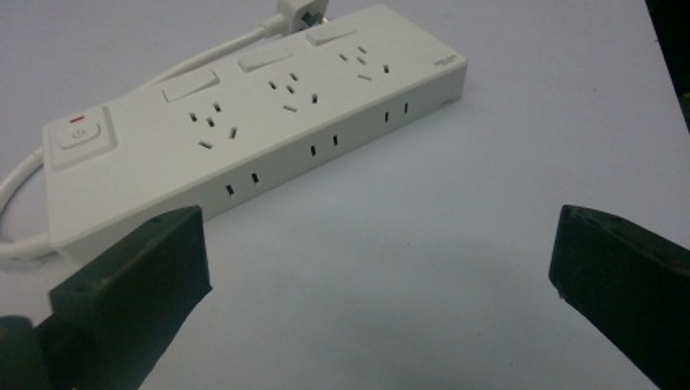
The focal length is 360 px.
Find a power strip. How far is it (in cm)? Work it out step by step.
Location: (204, 138)
Opposite edges: (48, 198), (456, 53)
Size in the image = √((456 − 48)² + (198 − 53)²) = 433 px
Actual size ≈ 20.9 cm
Depth = focal length × actual size / size in the image = 360 × 20.9 / 433 = 17.4 cm
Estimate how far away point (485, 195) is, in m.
0.17
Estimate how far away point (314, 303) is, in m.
0.14
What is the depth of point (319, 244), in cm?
15.6
